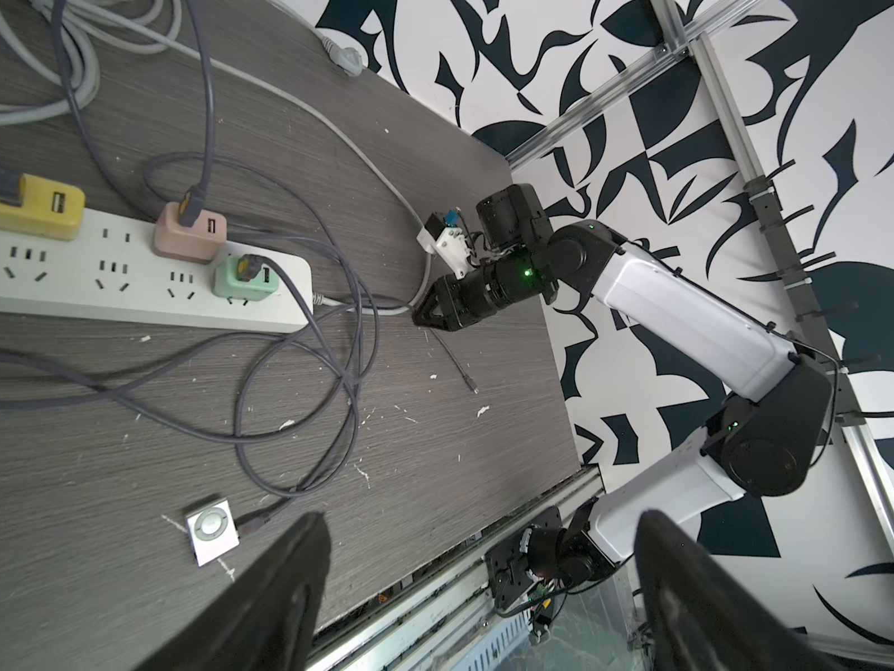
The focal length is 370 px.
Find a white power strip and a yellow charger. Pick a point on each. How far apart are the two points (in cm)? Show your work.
White power strip: pixel (98, 275), depth ≈ 27.7 cm
Yellow charger: pixel (35, 206), depth ≈ 22.6 cm
Offset across the image ≈ 3.6 cm
Depth offset = 27.7 - 22.6 = 5.1 cm
Straight-line distance = √(offset across the image² + depth offset²) = √(3.6² + 5.1²) = 6.2 cm
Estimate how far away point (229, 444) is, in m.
0.333
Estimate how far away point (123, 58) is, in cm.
35.6
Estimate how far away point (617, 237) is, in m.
0.383
